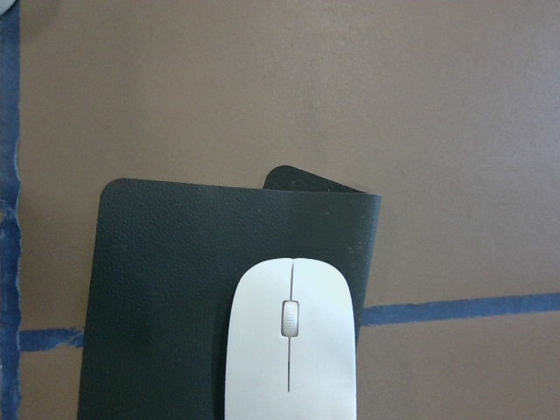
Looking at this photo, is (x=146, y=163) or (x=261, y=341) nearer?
(x=261, y=341)

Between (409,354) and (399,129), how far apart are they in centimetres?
12.0

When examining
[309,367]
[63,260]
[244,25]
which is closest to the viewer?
[309,367]

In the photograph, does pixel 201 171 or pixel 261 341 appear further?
pixel 201 171

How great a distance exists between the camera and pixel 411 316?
214 mm

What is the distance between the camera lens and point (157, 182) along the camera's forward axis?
0.205 m

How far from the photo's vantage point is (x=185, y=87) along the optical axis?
21.3cm

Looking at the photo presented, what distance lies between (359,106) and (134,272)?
0.146m

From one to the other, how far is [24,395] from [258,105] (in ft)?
0.592

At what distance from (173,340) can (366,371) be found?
0.098 meters

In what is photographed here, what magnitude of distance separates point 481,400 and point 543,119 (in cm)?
16.2

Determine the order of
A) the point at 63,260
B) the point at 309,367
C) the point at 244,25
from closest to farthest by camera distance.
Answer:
the point at 309,367, the point at 63,260, the point at 244,25

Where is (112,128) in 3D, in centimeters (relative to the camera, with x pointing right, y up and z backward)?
(-8.5, 4.3, -20.6)

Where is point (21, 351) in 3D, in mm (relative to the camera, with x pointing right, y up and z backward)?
(-122, -65, -190)

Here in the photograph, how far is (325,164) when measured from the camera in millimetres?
218

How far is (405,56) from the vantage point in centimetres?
23.0

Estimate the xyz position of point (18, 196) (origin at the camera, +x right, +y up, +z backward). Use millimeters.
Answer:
(-127, 8, -197)

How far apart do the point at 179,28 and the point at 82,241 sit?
0.399 feet

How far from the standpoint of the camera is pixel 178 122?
21.1 cm

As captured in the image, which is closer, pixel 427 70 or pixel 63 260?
pixel 63 260

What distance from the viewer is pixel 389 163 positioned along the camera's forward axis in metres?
0.222

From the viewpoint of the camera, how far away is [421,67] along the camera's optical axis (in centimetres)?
23.1

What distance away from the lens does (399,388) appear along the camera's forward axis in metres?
0.209
